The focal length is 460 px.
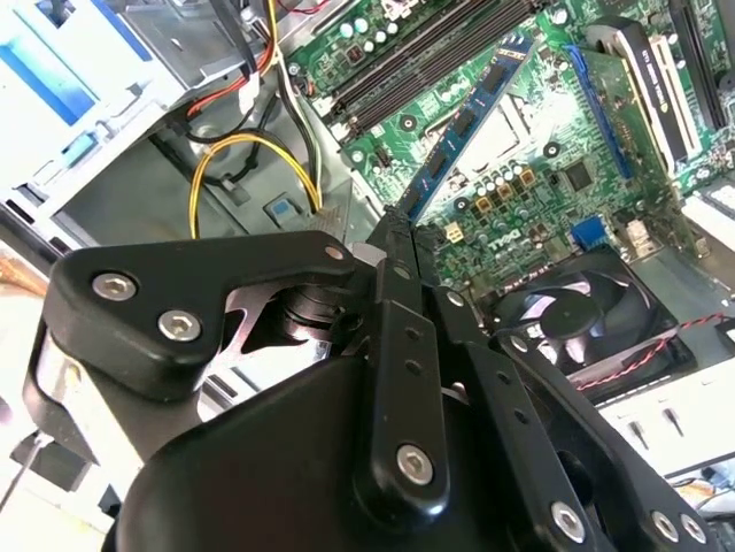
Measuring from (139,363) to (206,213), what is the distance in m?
0.28

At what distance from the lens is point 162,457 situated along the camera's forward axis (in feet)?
0.19

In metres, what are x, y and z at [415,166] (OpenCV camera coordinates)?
(0.036, -0.079, 0.334)

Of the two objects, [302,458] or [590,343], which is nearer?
[302,458]

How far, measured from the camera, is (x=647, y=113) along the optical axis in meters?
0.24

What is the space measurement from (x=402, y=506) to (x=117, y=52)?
171mm

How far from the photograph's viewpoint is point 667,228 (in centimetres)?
30.9

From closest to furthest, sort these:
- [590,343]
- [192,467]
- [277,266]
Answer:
[192,467] < [277,266] < [590,343]

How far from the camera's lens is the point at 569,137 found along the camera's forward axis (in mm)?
320

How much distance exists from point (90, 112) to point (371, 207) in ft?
0.71

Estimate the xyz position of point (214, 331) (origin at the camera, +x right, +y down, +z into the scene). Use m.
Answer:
(-0.025, 0.010, 0.077)

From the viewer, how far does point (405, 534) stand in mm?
62

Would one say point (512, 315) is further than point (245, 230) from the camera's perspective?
No

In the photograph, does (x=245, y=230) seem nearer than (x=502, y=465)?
No

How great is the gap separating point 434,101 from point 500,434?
0.901 ft

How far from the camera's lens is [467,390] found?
0.09 meters

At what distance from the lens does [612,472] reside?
84 millimetres

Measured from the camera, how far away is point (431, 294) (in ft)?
0.39

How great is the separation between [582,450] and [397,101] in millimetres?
262

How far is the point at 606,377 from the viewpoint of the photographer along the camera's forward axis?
0.795ft

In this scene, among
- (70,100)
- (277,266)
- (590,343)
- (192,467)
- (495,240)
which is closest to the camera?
(192,467)

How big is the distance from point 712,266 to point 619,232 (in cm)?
6.6

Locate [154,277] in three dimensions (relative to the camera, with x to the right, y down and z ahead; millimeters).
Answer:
(-38, 1, 81)
